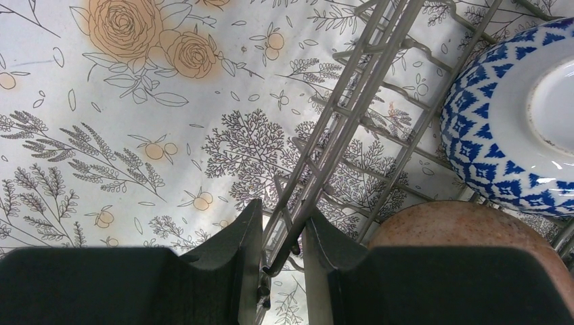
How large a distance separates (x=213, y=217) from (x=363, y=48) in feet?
0.50

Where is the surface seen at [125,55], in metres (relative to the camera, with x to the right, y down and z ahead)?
(-0.098, -0.066, 0.173)

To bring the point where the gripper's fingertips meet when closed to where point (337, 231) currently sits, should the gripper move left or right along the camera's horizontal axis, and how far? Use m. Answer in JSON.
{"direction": "right", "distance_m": 0.019}

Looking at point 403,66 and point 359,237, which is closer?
point 403,66

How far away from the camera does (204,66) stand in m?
0.18

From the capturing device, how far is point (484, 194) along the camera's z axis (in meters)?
0.17

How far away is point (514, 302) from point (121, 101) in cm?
20.5

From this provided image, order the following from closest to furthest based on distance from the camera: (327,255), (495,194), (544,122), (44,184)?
1. (327,255)
2. (544,122)
3. (495,194)
4. (44,184)

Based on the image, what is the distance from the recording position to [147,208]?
20.3 centimetres

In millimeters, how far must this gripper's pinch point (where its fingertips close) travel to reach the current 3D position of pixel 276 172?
60

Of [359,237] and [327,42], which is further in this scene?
[359,237]

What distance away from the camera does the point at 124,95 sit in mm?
179

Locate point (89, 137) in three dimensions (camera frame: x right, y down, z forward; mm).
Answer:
(-127, -18, 184)

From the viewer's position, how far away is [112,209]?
200 mm

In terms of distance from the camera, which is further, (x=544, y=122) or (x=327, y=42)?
(x=327, y=42)

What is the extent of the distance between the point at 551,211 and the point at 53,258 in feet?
0.67

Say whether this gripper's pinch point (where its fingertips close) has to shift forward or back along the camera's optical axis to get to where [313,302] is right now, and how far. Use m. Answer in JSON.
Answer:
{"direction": "back", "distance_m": 0.054}

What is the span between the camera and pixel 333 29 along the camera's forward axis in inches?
7.19

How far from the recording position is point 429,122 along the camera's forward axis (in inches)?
8.26

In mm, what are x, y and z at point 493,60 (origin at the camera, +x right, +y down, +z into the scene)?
(112, -57, 156)

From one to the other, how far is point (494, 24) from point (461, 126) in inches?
3.48

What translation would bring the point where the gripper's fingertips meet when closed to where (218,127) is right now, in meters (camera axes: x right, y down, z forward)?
(-0.044, -0.044, 0.043)

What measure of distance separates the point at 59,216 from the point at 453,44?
293 mm

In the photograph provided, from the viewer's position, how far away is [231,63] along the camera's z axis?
18.1 centimetres

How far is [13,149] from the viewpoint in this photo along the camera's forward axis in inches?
7.12

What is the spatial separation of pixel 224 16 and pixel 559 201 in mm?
208

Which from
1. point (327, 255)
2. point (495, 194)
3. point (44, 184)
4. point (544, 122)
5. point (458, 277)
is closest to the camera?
point (458, 277)
